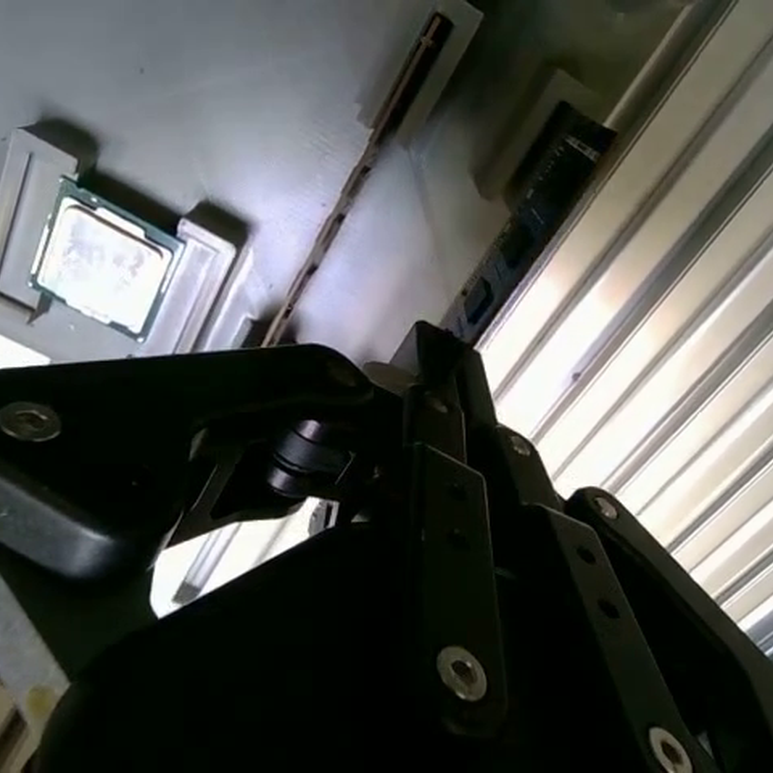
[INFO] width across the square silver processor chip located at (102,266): 35mm
